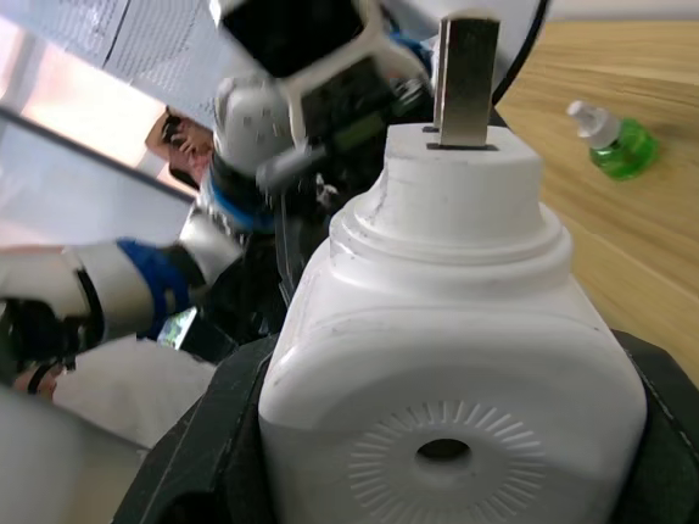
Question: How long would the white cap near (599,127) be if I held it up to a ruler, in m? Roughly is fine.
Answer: Approximately 0.04 metres.

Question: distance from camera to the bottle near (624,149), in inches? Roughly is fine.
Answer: Maybe 15 inches.

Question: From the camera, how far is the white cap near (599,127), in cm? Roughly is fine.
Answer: Roughly 36 centimetres from the viewpoint.

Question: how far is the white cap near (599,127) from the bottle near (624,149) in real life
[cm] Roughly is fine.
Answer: Around 3 centimetres, point to point.

